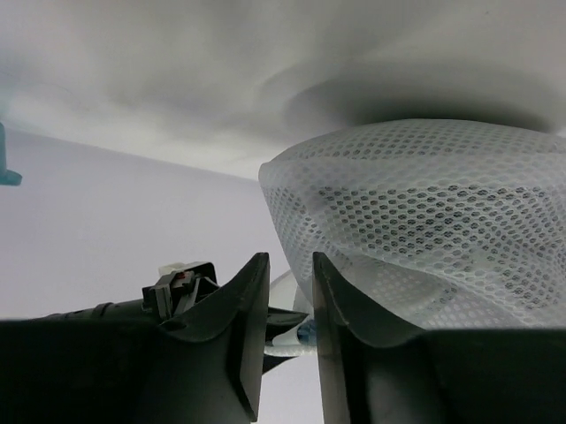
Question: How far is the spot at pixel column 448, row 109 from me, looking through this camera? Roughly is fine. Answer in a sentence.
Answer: In this image, the depth of the spot at pixel column 448, row 109 is roughly 0.16 m.

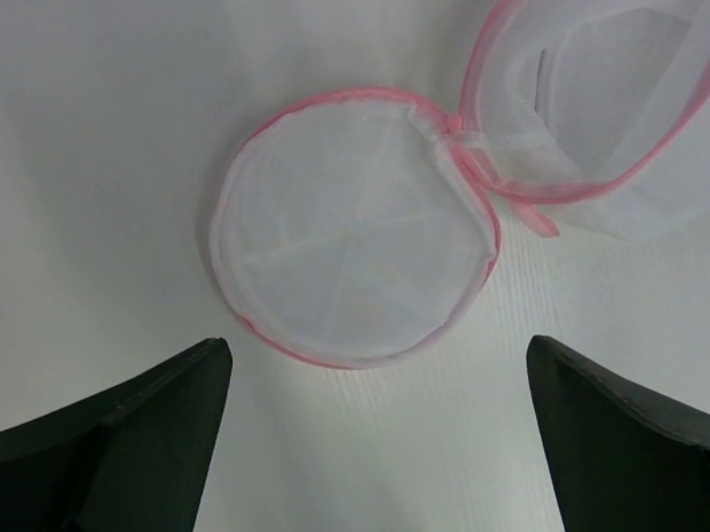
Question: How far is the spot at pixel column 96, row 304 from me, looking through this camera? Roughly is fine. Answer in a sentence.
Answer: In this image, the depth of the spot at pixel column 96, row 304 is roughly 0.30 m.

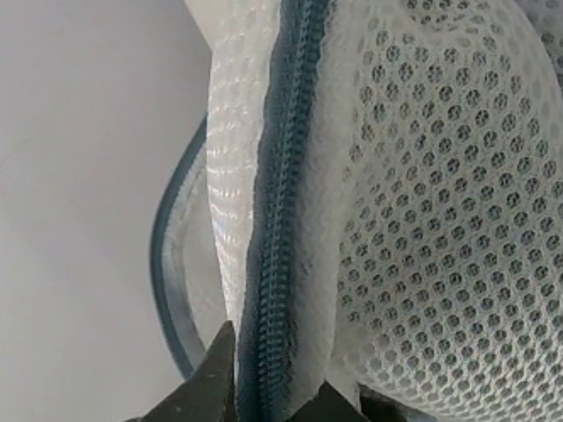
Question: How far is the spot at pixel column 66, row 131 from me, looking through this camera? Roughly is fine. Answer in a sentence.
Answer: In this image, the depth of the spot at pixel column 66, row 131 is roughly 0.68 m.

